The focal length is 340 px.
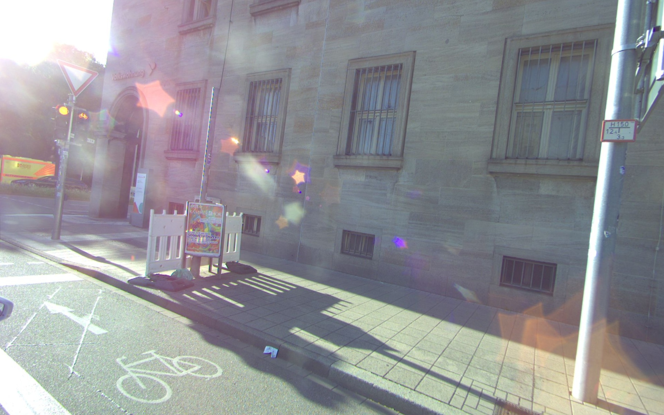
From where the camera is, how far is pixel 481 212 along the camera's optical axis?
250 inches

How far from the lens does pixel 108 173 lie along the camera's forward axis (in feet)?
45.2

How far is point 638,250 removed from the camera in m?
5.19

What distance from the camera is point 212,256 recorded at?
5.89m

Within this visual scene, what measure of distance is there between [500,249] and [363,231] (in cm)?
275

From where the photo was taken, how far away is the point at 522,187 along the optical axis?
603 centimetres

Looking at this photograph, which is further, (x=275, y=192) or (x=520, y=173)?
(x=275, y=192)

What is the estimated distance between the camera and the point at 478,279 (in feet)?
20.7

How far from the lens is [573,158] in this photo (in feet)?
19.3

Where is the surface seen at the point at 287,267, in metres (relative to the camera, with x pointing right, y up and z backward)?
(-1.03, -1.10, -7.74)

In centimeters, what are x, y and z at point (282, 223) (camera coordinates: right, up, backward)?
(-132, -17, -880)

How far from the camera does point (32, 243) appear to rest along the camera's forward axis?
7.90 meters

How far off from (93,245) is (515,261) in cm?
933

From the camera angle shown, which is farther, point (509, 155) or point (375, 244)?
point (375, 244)

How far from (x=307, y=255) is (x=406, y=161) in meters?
3.19

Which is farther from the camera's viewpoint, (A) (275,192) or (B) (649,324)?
(A) (275,192)

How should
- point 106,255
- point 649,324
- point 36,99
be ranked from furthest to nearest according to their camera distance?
point 36,99 → point 106,255 → point 649,324

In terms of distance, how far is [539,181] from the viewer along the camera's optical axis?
19.4ft

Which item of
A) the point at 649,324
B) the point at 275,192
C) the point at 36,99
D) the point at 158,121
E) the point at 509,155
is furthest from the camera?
the point at 36,99

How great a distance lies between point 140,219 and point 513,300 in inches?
439

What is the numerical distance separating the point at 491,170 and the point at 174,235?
567cm

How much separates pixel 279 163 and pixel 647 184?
7.28 m

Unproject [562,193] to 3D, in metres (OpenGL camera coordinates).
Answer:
(3.83, 0.37, -5.72)
